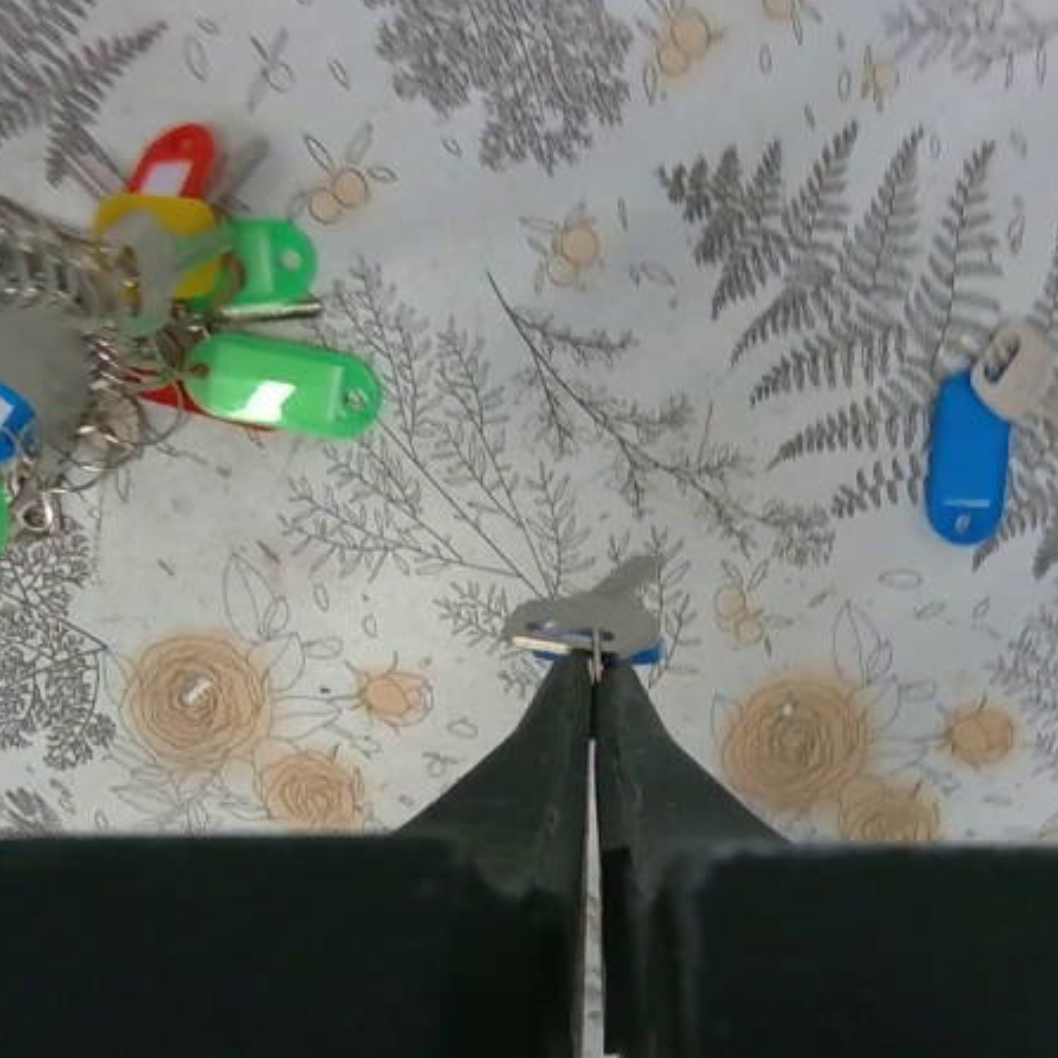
If the robot turned its wrist camera as little as possible so that the blue tag seen at (973, 439) ended up dead centre, would it turn left or right?

right

Scanning the photo from the right edge inward, does the blue tag seen at (973, 439) show up earlier than the green key tag seen at (278, 384)?

yes

